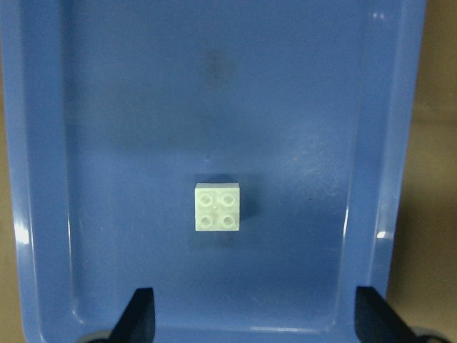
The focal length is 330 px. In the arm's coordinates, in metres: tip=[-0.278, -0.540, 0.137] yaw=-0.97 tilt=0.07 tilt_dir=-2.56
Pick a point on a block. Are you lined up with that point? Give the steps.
Block: pixel (216, 199)
Where the gripper would land: (246, 221)
Gap right in the picture ≈ -0.022 m
Gap up in the picture ≈ 0.022 m
Picture right, in the arm's axes = (cos(yaw), sin(yaw)) = (cos(-0.97), sin(-0.97)) = (0.565, -0.825)
Picture up, in the arm's axes = (-sin(yaw), cos(yaw)) = (0.825, 0.565)
Move = gap right × picture right + gap up × picture up = -0.022 × (0.565, -0.825) + 0.022 × (0.825, 0.565) = (0.006, 0.031) m
Target = tip + move = (-0.278, -0.540) + (0.006, 0.031) = (-0.272, -0.509) m
Distance to move = √(0.006² + 0.031²) = 0.032 m
Lined up (within 0.02 m)? 0.032 ≥ 0.02, so no
